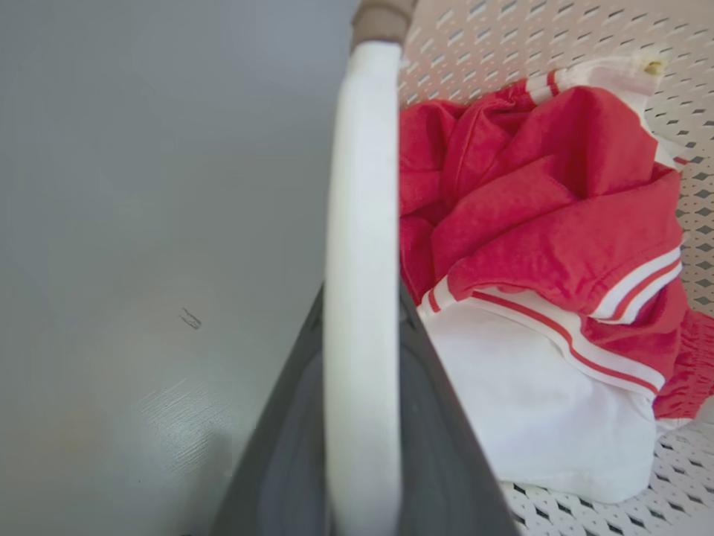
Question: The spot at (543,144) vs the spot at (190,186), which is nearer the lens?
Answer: The spot at (543,144)

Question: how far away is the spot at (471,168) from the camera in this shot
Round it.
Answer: 17 cm

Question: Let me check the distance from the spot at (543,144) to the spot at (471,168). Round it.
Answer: 4 cm

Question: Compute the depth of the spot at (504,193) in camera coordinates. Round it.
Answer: 16 cm

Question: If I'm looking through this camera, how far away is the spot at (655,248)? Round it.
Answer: 15 cm

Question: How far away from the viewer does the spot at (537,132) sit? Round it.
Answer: 17 cm

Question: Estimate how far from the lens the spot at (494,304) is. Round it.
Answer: 17 cm

